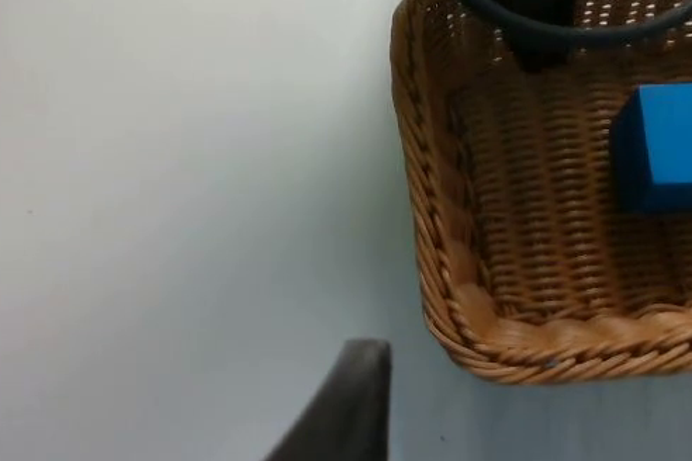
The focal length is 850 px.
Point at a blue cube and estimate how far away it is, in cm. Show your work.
Location: (685, 148)
Edge pixels: (678, 83), (690, 210)
Size in the image = sqrt((690 - 678)**2 + (210 - 83)**2) = 128 px
Actual size ~ 6.5 cm
Distance from the camera = focal length * actual size / size in the image = 850 * 6.5 / 128 = 43.2 cm
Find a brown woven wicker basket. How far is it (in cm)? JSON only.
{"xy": [542, 352], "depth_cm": 35.4}
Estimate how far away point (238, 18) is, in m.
0.469
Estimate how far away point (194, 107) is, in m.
0.451
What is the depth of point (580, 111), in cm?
45.3
